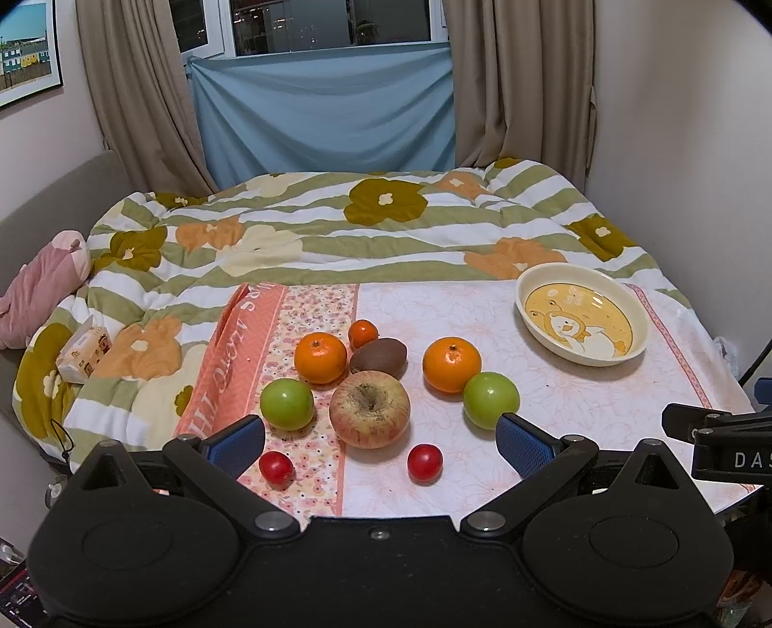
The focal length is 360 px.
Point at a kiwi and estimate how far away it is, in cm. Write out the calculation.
Position in the image: (384, 354)
Edges: (353, 353), (406, 359)
Size in the image = sqrt((406 - 353)**2 + (359 - 353)**2) = 53 px
Physical size ~ 5.7 cm
Distance from the camera = focal length * physical size / size in the image = 360 * 5.7 / 53 = 38.7 cm
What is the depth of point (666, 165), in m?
0.83
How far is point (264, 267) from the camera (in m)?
0.92
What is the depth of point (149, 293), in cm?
86.7
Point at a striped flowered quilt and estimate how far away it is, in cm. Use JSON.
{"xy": [172, 258], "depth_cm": 94.8}
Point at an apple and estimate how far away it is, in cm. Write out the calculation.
Position in the image: (371, 404)
Edges: (329, 407), (409, 411)
Size in the image = sqrt((409 - 329)**2 + (411 - 407)**2) = 80 px
Physical size ~ 7.0 cm
Distance from the camera = focal length * physical size / size in the image = 360 * 7.0 / 80 = 31.5 cm
